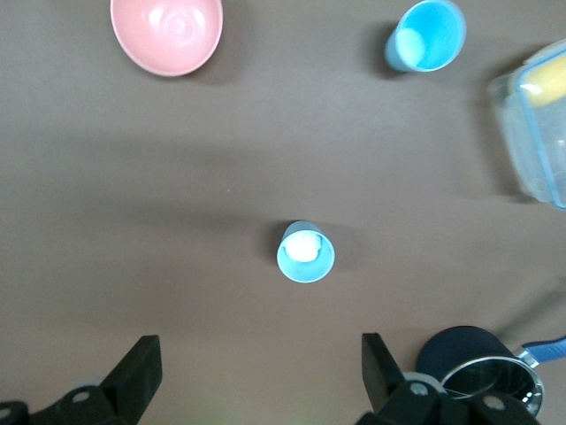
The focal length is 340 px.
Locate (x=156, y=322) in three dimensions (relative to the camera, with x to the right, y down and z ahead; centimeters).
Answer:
(-21.9, 18.5, 57.9)

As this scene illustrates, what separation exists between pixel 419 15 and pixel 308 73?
15.5 centimetres

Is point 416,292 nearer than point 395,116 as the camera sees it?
No

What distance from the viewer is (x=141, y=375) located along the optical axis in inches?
5.10

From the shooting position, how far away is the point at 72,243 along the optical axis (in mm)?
540

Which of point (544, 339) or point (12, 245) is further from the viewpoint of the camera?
point (544, 339)

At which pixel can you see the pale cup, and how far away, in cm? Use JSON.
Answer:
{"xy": [306, 251], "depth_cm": 51.9}

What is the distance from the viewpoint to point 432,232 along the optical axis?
539mm

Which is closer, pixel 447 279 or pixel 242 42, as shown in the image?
pixel 242 42

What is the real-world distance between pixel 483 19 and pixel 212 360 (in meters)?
0.67

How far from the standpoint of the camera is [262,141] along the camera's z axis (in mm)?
499

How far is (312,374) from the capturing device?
0.61 m

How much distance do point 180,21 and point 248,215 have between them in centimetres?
28.0

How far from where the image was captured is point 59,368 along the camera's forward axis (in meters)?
0.60

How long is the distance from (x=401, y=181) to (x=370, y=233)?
0.303ft

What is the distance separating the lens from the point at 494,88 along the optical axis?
1.559 ft

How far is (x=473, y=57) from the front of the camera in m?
0.47

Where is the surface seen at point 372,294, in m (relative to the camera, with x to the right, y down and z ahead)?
(0.145, 0.134, 0.568)
